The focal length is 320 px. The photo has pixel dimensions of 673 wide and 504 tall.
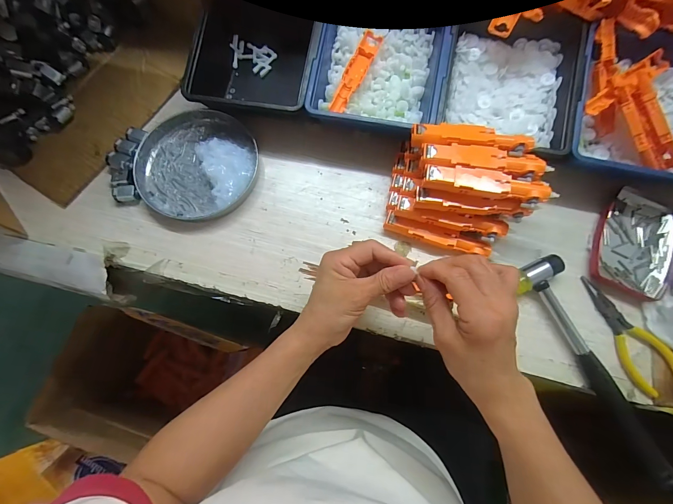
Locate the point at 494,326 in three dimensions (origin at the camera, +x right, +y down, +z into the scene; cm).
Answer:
(10.7, 5.1, 21.5)

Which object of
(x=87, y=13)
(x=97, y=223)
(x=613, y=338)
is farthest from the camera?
(x=87, y=13)

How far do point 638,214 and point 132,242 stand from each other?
23.68 inches

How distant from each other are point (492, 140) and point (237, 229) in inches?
11.57

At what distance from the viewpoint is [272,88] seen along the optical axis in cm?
41.6

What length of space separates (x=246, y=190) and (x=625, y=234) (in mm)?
447

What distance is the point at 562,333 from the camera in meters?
0.337

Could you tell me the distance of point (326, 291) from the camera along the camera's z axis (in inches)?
10.38

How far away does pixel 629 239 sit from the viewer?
36.6 cm

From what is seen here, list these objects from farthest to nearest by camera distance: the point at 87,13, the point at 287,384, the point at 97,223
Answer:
1. the point at 87,13
2. the point at 97,223
3. the point at 287,384

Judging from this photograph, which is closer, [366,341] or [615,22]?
[615,22]

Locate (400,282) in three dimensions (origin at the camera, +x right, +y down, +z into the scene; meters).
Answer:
(0.053, 0.025, 0.263)

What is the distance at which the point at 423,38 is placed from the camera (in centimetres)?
38.3

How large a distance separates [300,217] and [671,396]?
43.7 cm

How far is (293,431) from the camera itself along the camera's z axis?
1.144 ft

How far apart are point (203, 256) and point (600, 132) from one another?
49.7 centimetres

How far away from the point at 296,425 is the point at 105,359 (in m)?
0.618

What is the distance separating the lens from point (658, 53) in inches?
13.98

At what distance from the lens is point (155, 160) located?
1.309 ft

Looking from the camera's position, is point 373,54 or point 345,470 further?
point 373,54

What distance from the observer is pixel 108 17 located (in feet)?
1.407

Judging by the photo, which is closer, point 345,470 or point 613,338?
point 345,470

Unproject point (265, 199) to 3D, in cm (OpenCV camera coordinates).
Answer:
(-8.7, -6.3, 38.5)
